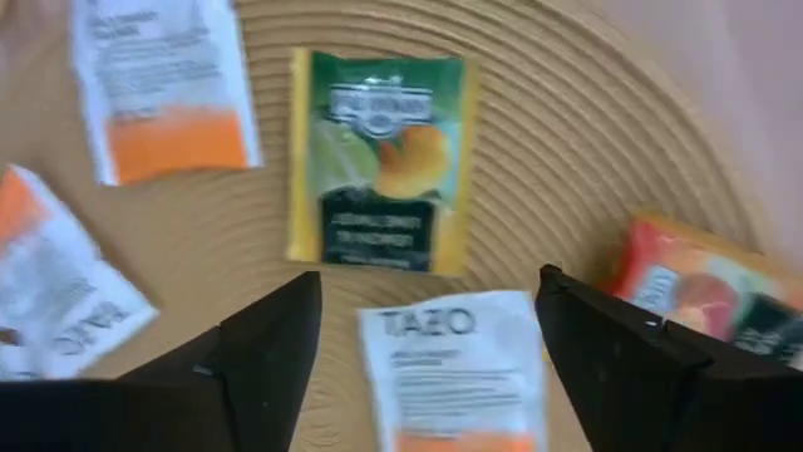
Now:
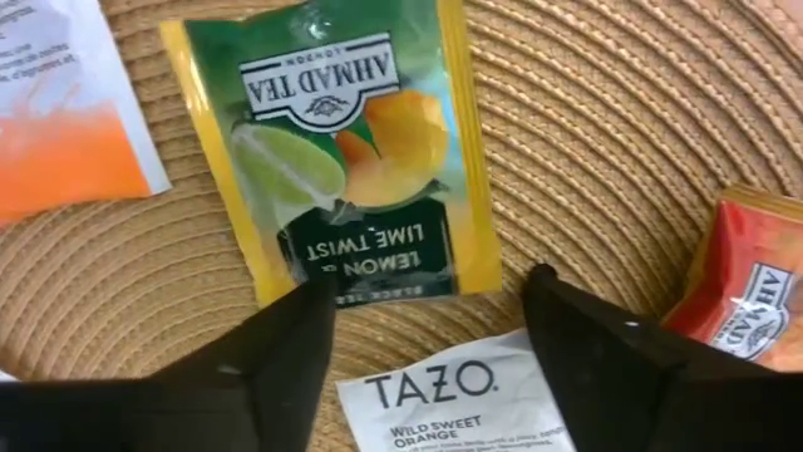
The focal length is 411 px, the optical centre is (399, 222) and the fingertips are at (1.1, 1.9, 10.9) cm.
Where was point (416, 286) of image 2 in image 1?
[405, 260]
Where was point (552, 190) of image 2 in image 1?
[511, 206]
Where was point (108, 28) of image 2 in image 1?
[244, 56]
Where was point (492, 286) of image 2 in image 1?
[457, 272]
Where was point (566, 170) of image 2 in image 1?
[523, 194]
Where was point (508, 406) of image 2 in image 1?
[482, 345]
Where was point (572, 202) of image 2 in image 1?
[523, 216]
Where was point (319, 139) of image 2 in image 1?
[368, 141]
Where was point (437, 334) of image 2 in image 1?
[425, 287]
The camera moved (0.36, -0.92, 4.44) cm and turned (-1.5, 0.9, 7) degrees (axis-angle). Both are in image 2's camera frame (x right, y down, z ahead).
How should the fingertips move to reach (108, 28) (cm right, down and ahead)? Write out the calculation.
In image 1: (244, 56)
Lens distortion: small
Corrected for the turn = (244, 56) rotated by (1.5, -0.9, -7) degrees = (215, 63)
Disparity in x = 215 - 108 = 107 px
Pixels from centre = 215 - 399 = -184 px
Depth = (focal length * move right - pixels from centre * move ahead) / disparity = (411 * 0.36 - (-184) * 4.44) / 107 = (147.96 - (-816.96)) / 107 = 964.92 / 107 = 9.0 cm
Right of the camera = (x - centre x) * depth / focal length = (108 - 399) * 9.0 / 411 = -6.4 cm
Down from the camera = (y - centre y) * depth / focal length = (28 - 222) * 9.0 / 411 = -4.2 cm
Offset = (right, down, depth) - fingertips = (-6.4, -4.2, 9.0) - (1.1, 1.9, 10.9) = (-7.5, -6.1, -1.9) cm
Is that point where the fingertips would close? no
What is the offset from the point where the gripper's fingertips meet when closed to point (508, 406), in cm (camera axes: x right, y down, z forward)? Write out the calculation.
In image 1: (482, 345)
Lens distortion: small
Corrected for the turn = (482, 345) rotated by (1.5, -0.9, -7) degrees = (488, 323)
Disparity in y = 323 - 406 = -83 px
Pixels from centre = 323 - 222 = 101 px
Depth = (focal length * move down - pixels from centre * move ahead) / disparity = (411 * (-0.92) - 101 * 4.44) / (-83) = (-378.12 - 448.44) / (-83) = -826.56 / (-83) = 10.0 cm
Right of the camera = (x - centre x) * depth / focal length = (508 - 399) * 10.0 / 411 = 2.7 cm
Down from the camera = (y - centre y) * depth / focal length = (406 - 222) * 10.0 / 411 = 4.5 cm
Offset = (right, down, depth) - fingertips = (2.7, 4.5, 10.0) - (1.1, 1.9, 10.9) = (1.6, 2.6, -0.9) cm
Is that point where the fingertips would close? no
